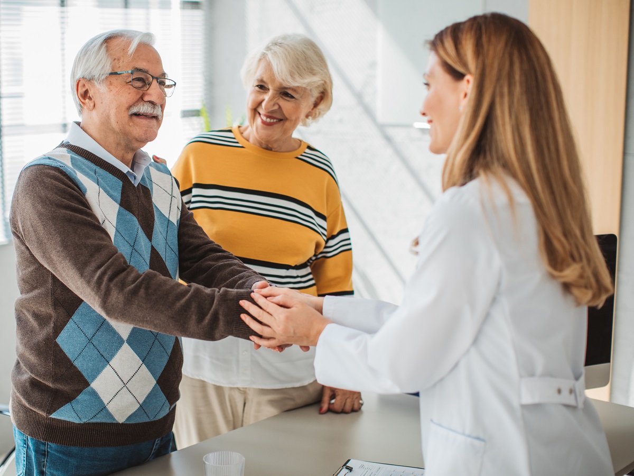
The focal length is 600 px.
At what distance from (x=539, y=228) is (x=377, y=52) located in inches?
137

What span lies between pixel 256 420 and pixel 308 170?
87 centimetres

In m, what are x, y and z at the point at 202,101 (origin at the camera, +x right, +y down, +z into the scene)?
(-0.99, -1.17, 5.18)

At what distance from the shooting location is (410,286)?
1078 mm

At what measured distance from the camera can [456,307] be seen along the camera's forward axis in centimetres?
102

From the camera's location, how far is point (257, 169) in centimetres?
207

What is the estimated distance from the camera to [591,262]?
3.61 ft

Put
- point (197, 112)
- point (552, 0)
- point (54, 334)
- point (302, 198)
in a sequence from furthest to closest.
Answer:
1. point (197, 112)
2. point (552, 0)
3. point (302, 198)
4. point (54, 334)

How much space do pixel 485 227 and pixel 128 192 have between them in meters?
0.89

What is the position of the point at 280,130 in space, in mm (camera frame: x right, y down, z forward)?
(-126, -372, 2098)

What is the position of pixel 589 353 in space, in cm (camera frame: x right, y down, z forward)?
(87, 37, 193)

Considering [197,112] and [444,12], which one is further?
[197,112]

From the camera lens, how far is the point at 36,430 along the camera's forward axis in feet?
4.45

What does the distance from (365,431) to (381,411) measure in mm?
164

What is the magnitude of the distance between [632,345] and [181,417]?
6.91 ft

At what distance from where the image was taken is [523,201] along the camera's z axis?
106 cm

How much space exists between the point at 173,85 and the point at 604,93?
1892 millimetres

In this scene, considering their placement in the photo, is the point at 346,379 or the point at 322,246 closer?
the point at 346,379

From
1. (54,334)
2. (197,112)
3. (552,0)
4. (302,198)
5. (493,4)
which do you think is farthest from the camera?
(197,112)

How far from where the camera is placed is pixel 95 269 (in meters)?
1.30

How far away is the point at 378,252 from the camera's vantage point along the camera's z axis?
177 inches

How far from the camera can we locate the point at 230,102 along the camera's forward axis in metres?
5.45

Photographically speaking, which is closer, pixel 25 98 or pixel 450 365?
pixel 450 365
